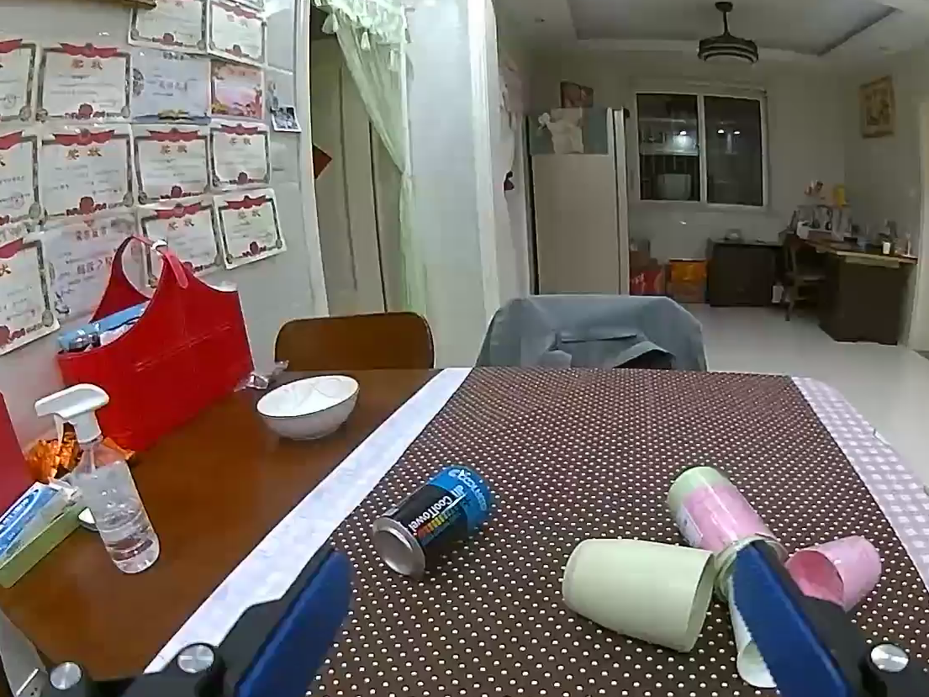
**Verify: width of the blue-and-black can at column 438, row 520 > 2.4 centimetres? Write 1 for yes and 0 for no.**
1

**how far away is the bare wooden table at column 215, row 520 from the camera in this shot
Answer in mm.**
~529 millimetres

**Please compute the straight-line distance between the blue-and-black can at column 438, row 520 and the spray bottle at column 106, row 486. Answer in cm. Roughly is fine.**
~38 centimetres

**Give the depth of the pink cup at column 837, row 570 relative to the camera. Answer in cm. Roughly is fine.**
~34 centimetres

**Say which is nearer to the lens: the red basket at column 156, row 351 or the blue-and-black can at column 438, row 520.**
the blue-and-black can

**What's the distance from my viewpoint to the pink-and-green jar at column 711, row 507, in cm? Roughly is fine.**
~42 centimetres

